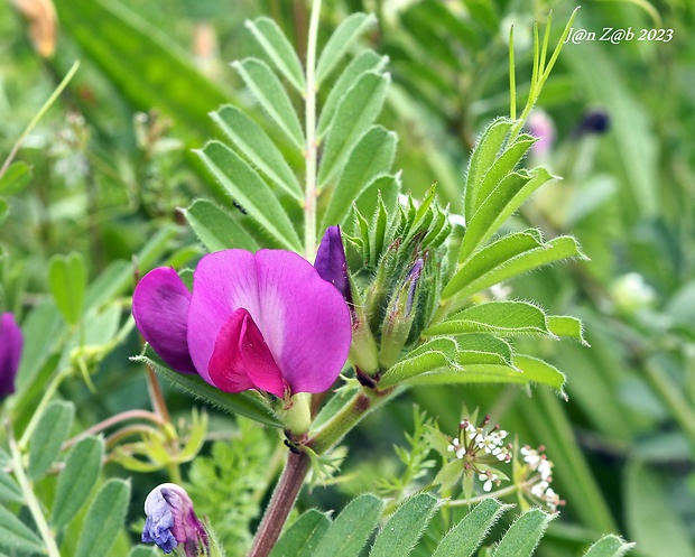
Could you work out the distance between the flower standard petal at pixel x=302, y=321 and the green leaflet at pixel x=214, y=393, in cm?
roughly 1.3 cm
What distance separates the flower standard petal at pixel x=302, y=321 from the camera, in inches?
I'd estimate 5.8 in.
